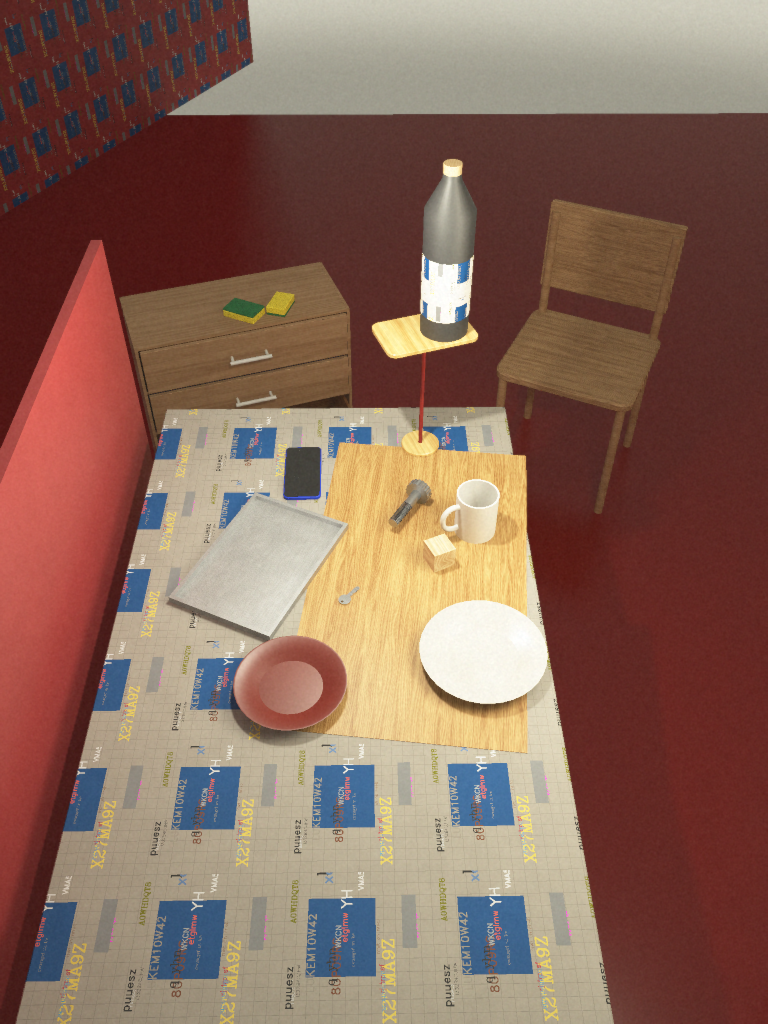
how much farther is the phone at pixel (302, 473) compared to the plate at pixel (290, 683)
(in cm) about 35 centimetres
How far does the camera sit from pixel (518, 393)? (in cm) about 356 centimetres
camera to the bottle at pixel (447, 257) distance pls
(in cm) about 154 centimetres
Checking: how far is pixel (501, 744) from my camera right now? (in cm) about 138 centimetres
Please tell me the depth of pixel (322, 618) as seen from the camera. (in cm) about 155 centimetres
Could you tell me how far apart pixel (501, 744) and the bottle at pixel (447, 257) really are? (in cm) about 79 centimetres
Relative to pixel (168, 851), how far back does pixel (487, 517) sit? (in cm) about 37 centimetres
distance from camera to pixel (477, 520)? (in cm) about 164 centimetres
